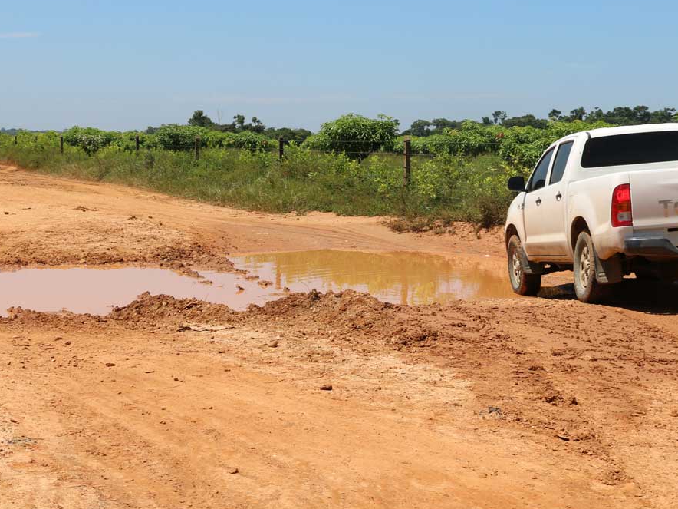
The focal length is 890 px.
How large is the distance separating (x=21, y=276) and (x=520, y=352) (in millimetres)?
8253

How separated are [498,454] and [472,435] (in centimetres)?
37

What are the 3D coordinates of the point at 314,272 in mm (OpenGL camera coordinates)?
(-382, -288, -14078)

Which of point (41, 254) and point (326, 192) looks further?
point (326, 192)

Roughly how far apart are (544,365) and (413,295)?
5.22 m

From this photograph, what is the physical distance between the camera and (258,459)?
5.17m

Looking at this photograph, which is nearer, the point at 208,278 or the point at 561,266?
the point at 561,266

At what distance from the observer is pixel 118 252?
1497 centimetres

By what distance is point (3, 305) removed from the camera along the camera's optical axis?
11.0 metres

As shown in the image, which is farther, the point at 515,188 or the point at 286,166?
the point at 286,166

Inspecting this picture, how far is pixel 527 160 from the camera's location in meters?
28.2

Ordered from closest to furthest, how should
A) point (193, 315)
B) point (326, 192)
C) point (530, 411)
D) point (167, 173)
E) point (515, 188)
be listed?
point (530, 411) → point (193, 315) → point (515, 188) → point (326, 192) → point (167, 173)

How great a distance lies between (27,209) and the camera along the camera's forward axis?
19.3 metres

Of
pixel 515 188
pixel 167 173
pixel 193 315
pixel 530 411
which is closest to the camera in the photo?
pixel 530 411

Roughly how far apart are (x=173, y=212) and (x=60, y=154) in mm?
23953

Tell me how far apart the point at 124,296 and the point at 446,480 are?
762 centimetres

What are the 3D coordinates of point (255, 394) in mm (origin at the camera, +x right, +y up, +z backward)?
(-610, -1026, -6565)

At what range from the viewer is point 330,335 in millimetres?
8846

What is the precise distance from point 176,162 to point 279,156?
592cm

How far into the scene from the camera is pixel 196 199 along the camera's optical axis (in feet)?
87.4

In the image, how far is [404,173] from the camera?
23304mm

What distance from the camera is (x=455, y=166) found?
21.9 meters

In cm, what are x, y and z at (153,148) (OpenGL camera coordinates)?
(-936, 533, -4461)
